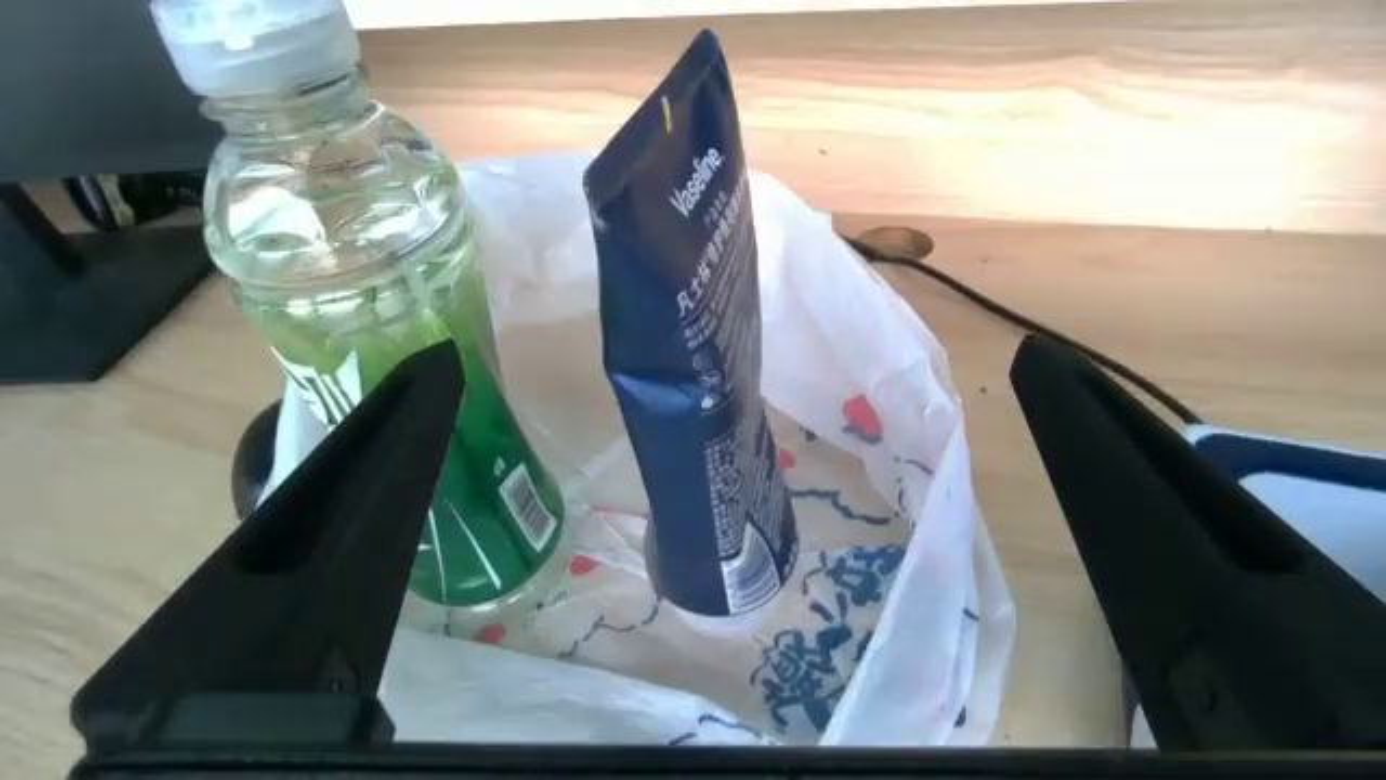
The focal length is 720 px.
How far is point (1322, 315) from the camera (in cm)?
39.2
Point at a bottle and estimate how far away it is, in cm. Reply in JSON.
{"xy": [334, 206], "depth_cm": 18.0}
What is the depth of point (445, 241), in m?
0.206
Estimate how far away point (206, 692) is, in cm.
6.2
